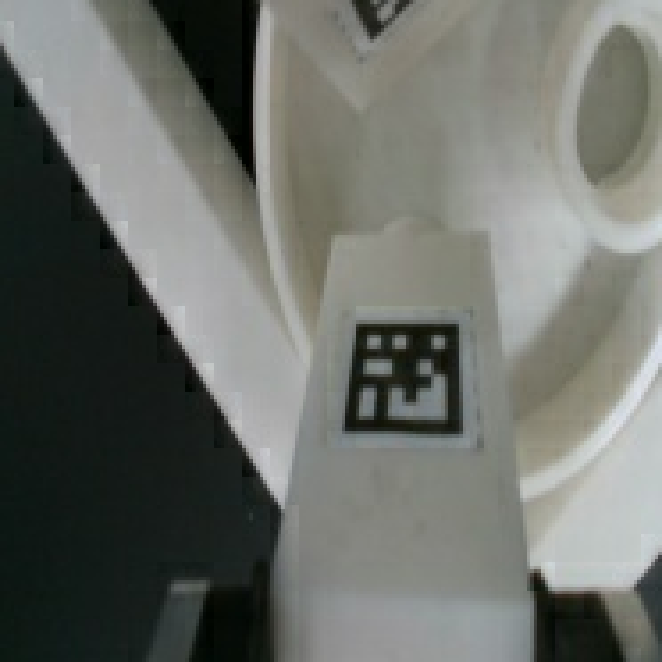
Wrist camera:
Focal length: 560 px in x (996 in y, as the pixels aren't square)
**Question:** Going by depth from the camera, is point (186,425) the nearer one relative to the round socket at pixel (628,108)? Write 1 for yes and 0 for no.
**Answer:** 0

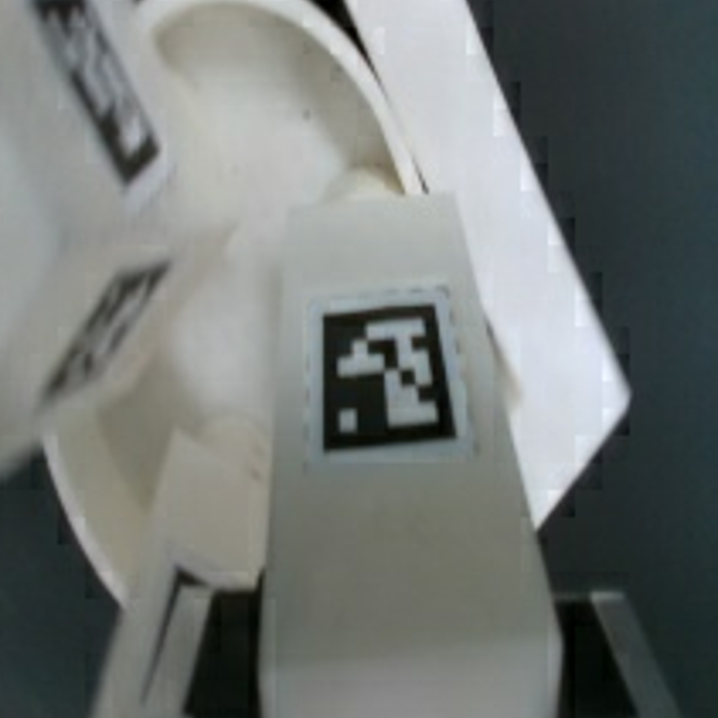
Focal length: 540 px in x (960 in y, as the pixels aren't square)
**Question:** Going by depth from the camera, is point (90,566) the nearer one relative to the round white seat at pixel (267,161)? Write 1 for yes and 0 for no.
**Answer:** 0

